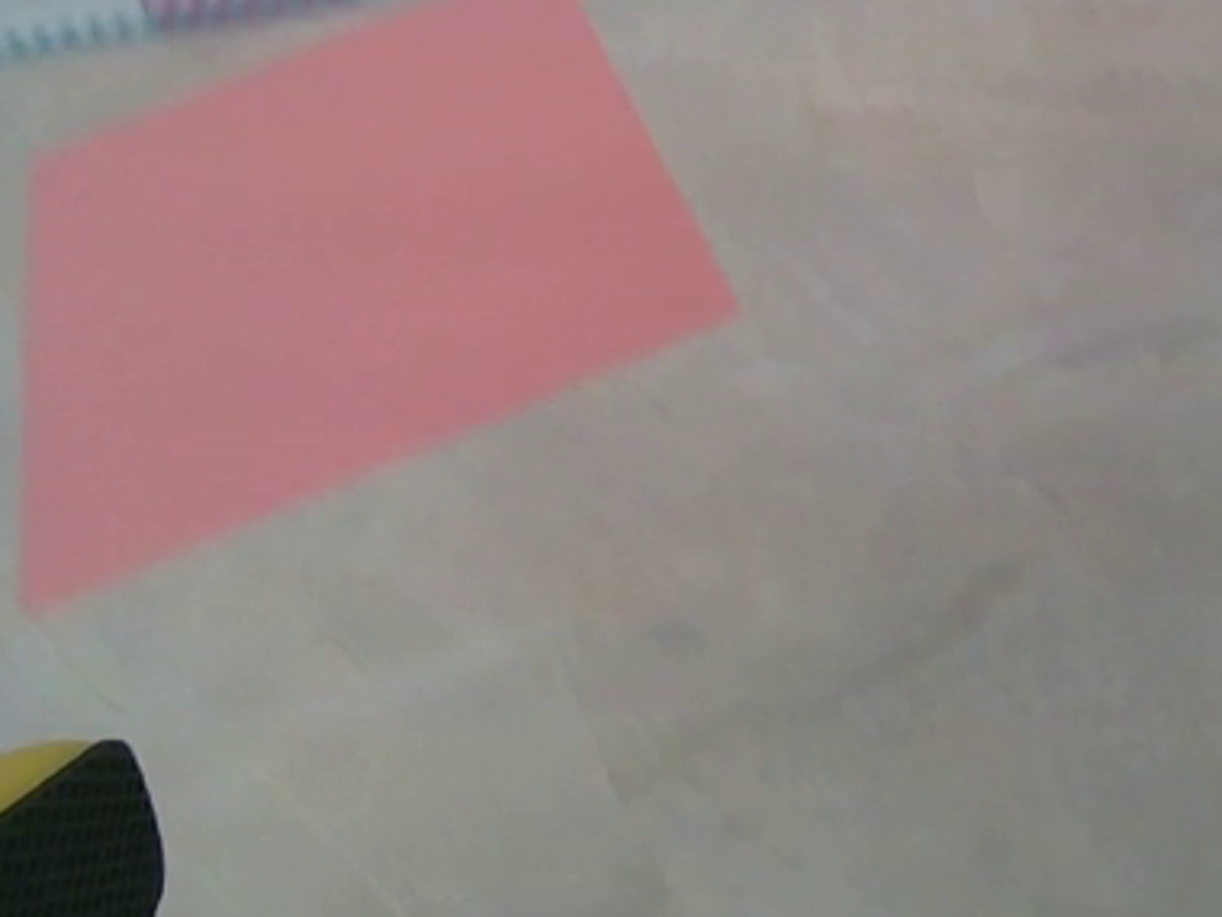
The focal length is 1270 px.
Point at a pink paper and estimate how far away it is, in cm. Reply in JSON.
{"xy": [364, 249], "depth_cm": 37.3}
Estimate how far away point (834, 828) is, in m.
0.24
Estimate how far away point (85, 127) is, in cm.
44.7
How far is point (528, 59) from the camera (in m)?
0.41
